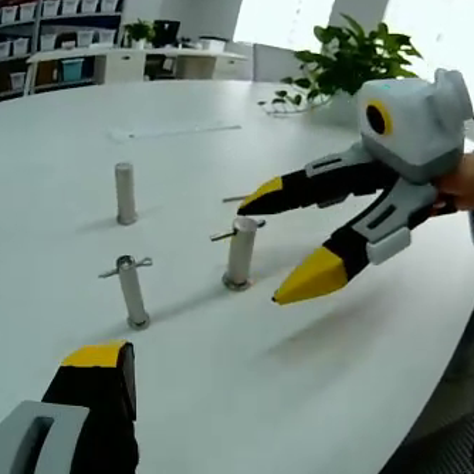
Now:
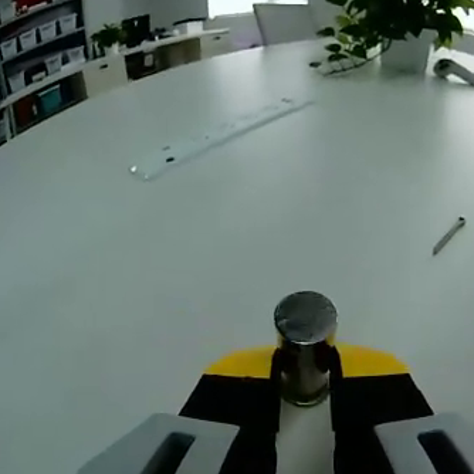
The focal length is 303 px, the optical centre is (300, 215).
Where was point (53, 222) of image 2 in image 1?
[58, 147]
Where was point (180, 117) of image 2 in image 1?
[152, 116]
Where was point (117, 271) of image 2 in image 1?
[82, 172]
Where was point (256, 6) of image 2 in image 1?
[256, 45]
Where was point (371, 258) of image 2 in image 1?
[190, 194]
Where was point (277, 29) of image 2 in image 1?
[267, 68]
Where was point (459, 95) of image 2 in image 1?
hidden
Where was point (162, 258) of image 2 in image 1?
[104, 172]
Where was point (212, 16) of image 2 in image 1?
[235, 40]
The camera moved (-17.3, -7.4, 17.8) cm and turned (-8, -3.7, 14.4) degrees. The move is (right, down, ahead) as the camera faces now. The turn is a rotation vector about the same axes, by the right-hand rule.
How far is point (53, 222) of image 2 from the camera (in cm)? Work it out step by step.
In image 1: (58, 147)
Lens distortion: too large to triangulate
Estimated depth ~ 22.4 cm
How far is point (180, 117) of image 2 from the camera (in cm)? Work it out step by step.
In image 1: (152, 116)
Lens distortion: too large to triangulate
Estimated depth ~ 41.5 cm
